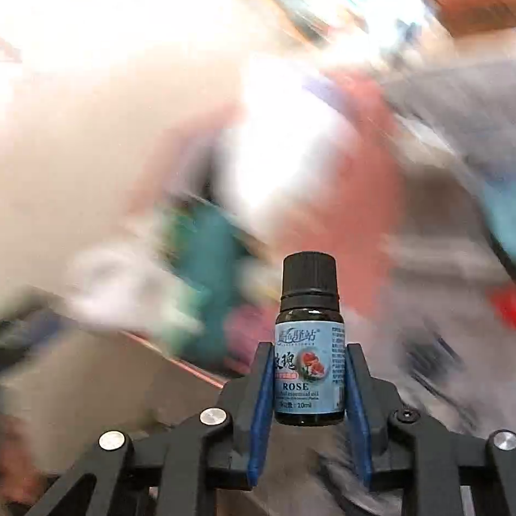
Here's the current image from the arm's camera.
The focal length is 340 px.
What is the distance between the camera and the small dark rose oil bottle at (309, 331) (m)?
0.106 m
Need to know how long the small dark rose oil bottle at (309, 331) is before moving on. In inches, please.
2.4 in
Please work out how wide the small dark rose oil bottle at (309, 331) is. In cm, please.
2.3 cm
